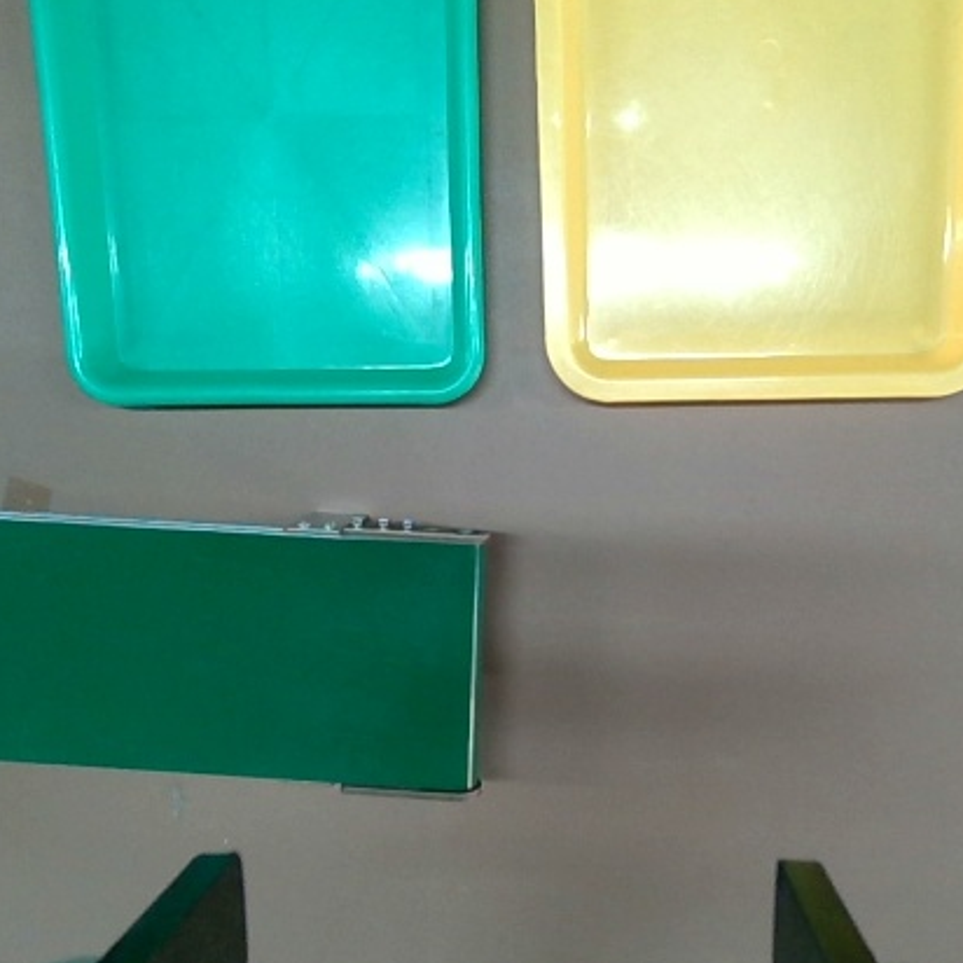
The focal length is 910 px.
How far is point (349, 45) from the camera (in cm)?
52.6
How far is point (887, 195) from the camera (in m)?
0.531
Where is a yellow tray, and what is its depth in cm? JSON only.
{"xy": [777, 164], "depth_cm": 53.0}
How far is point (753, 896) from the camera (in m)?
0.613
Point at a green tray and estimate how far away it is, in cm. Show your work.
Pixel: (262, 150)
Opposite edges: (51, 197), (477, 194)
Size in the image = √((477 - 51)² + (197 - 194)²) = 426 px
Physical size ≈ 25.1 cm
Depth = focal length × physical size / size in the image = 910 × 25.1 / 426 = 53.6 cm
